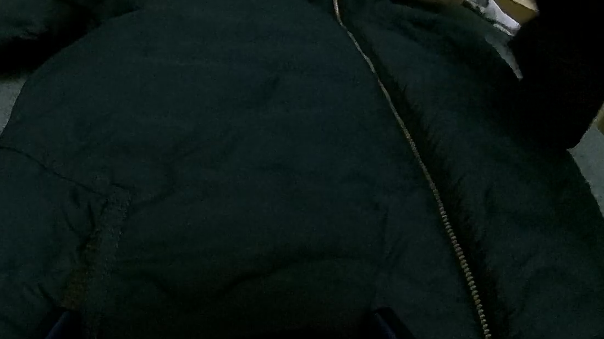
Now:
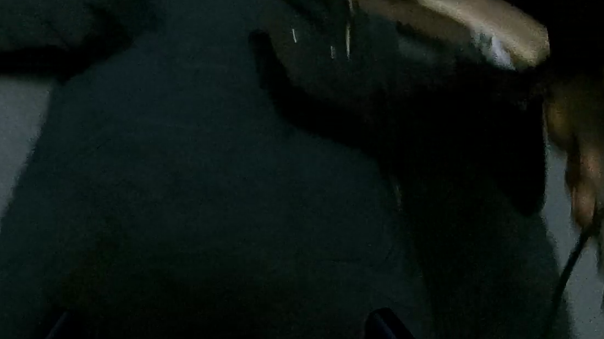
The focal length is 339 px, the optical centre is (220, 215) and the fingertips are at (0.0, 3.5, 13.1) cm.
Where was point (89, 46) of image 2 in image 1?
[57, 36]
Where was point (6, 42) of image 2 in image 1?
out of view
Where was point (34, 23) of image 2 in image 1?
out of view
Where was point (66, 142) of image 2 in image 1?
[40, 132]
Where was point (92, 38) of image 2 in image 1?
[57, 26]
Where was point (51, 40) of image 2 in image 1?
[15, 33]
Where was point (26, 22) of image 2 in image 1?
out of view
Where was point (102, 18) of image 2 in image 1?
[65, 5]
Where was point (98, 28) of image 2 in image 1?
[62, 14]
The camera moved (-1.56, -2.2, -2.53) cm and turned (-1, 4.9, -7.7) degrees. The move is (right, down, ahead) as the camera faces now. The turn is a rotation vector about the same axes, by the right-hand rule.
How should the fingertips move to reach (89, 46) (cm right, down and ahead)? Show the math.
In image 1: (57, 36)
Lens distortion: too large to triangulate
Depth by eye ~ 21.9 cm
Right of the camera ~ -9.9 cm
Down from the camera ~ -12.8 cm
From the fingertips = (right, down, depth) - fingertips = (-9.9, -12.8, 21.9) - (0.0, 3.5, 13.1) = (-9.9, -16.3, 8.8) cm
Would closing now pinch that exact spot? no
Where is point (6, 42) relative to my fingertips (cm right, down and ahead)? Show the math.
In image 1: out of view, so can't triangulate
Depth by eye ~ 19.8 cm
Right of the camera ~ -16.5 cm
Down from the camera ~ -13.4 cm
From the fingertips = (right, down, depth) - fingertips = (-16.5, -13.4, 19.8) - (0.0, 3.5, 13.1) = (-16.5, -16.9, 6.7) cm
Would closing now pinch that exact spot? no
